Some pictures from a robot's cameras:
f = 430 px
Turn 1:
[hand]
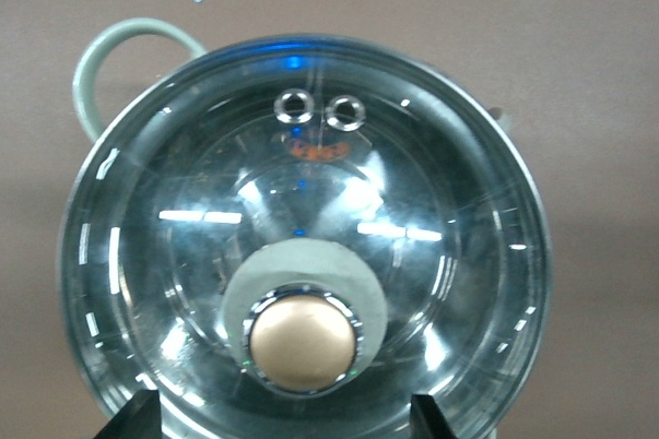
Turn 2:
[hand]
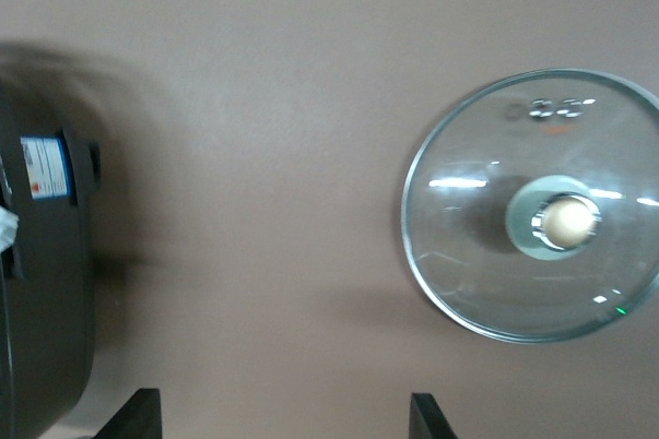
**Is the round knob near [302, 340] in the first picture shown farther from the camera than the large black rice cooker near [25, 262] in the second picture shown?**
nope

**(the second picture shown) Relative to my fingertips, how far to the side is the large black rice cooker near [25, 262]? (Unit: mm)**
197 left

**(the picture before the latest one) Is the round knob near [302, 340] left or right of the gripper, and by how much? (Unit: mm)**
7 right

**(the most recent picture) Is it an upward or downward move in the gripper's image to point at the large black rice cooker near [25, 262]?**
up

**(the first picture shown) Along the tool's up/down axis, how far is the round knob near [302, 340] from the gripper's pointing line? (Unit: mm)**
33 up

